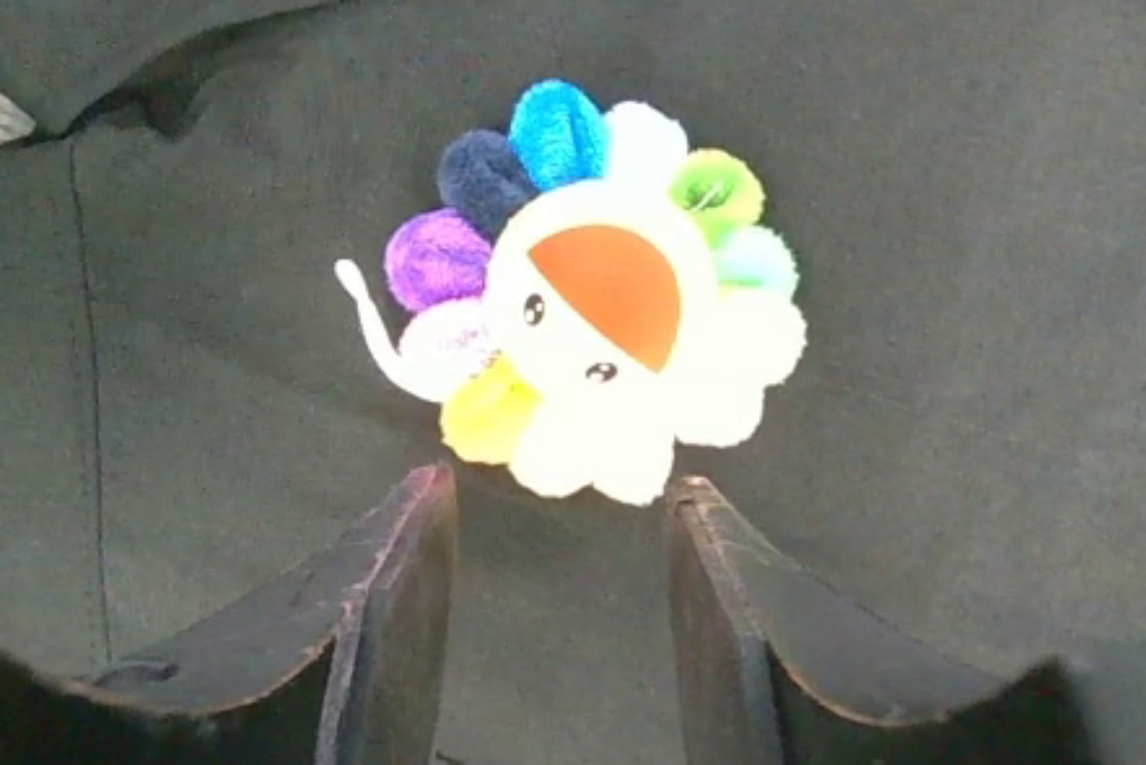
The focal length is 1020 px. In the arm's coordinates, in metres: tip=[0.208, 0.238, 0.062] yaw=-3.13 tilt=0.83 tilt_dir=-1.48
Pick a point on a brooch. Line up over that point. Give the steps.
Brooch: pixel (587, 291)
Going straight down, the gripper lands at: (573, 479)
Gap right in the picture: about 0.001 m
Gap up in the picture: about 0.032 m
Picture right, in the arm's axes = (cos(yaw), sin(yaw)) = (cos(-3.13), sin(-3.13)) = (-1.000, -0.012)
Picture up, in the arm's axes = (-sin(yaw), cos(yaw)) = (0.012, -1.000)
Move = gap right * picture right + gap up * picture up = 0.001 * (-1.000, -0.012) + 0.032 * (0.012, -1.000) = (-0.001, -0.032) m
Target = tip + move = (0.208, 0.238) + (-0.001, -0.032) = (0.207, 0.206) m
Distance to move = sqrt((-0.001)^2 + (-0.032)^2) = 0.032 m
Lined up before the move (within 0.02 m)? 0.032 >= 0.02, so no
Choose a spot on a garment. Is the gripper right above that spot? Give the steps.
Garment: pixel (1038, 283)
Going straight down, the gripper lands at: (573, 479)
Gap right in the picture: about 0.083 m
Gap up in the picture: about 0.035 m
Picture right, in the arm's axes = (cos(yaw), sin(yaw)) = (cos(-3.13), sin(-3.13)) = (-1.000, -0.012)
Picture up, in the arm's axes = (-sin(yaw), cos(yaw)) = (0.012, -1.000)
Move = gap right * picture right + gap up * picture up = 0.083 * (-1.000, -0.012) + 0.035 * (0.012, -1.000) = (-0.083, -0.036) m
Target = tip + move = (0.208, 0.238) + (-0.083, -0.036) = (0.125, 0.202) m
Distance to move = sqrt((-0.083)^2 + (-0.036)^2) = 0.090 m
Lined up (within 0.02 m)? 0.090 >= 0.02, so no
